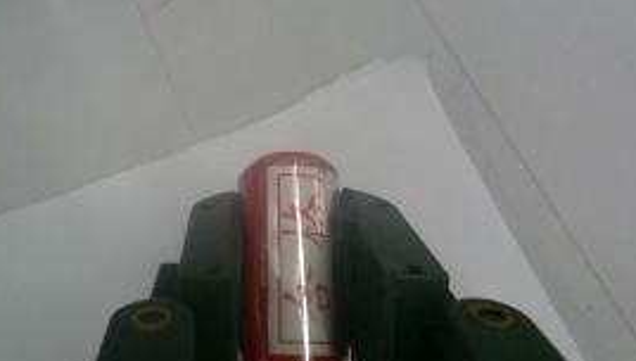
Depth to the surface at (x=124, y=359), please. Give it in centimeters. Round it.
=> 6 cm.
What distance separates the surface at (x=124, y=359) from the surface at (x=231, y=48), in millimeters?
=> My estimate is 130 mm.
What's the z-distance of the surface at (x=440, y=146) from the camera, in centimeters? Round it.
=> It's 16 cm away.
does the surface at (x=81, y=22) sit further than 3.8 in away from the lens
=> Yes
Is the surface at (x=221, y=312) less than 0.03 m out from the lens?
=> No
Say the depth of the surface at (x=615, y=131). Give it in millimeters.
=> The camera is 181 mm from the surface at (x=615, y=131).
